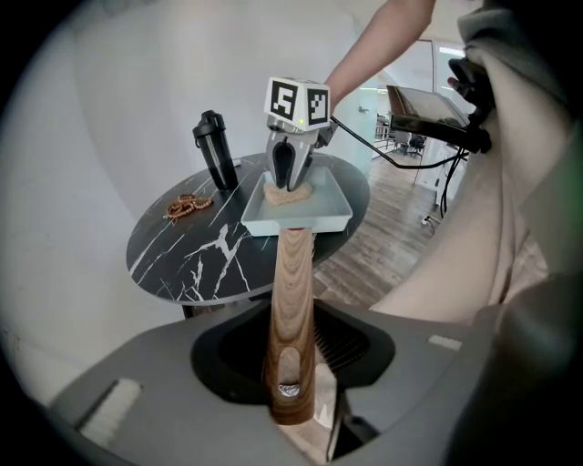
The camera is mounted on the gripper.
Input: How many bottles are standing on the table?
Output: There is one bottle standing on the table.
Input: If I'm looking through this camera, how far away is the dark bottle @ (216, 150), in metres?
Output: 0.30 meters
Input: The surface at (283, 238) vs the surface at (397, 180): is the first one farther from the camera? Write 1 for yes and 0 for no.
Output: 0
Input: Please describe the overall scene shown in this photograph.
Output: The photograph shows an indoor space with pale walls, a wood-look floor and a round, dark, marble-patterned table holding several items. A gripping device marked with black-and-white square patterns is positioned over a tan item in a shallow container. A person's arm reaches in from the upper right, and a screen-like device is mounted nearby.
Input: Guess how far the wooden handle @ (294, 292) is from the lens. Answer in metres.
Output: 0.10 meters
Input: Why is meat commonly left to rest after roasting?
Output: Resting allows the juices to redistribute, so that less liquid is lost when the meat is carved.
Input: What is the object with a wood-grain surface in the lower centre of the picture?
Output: It is a brown wooden handle.
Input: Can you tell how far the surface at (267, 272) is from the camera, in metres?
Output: 0.17 meters
